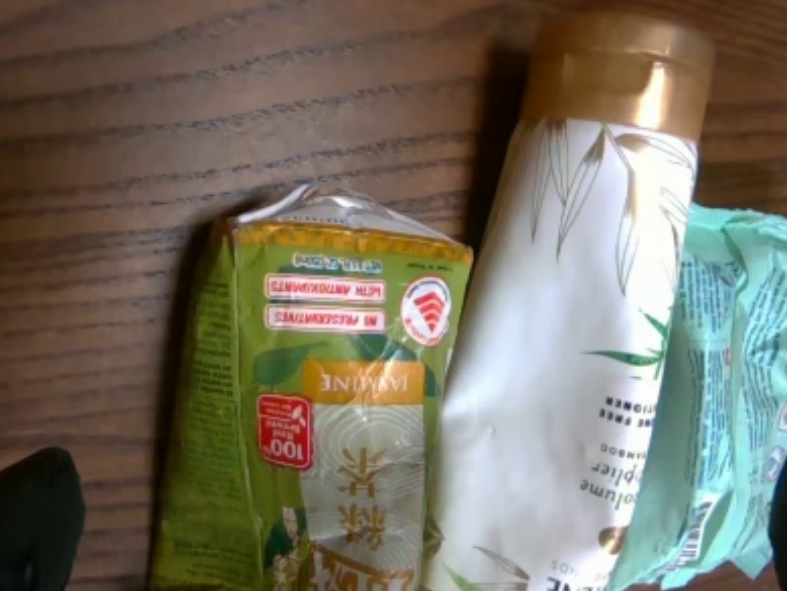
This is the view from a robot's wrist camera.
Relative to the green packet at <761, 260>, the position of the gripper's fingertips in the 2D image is lower.
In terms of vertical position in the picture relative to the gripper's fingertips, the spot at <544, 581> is further down.
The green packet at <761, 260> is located 0.158 metres from the end effector's fingertips.
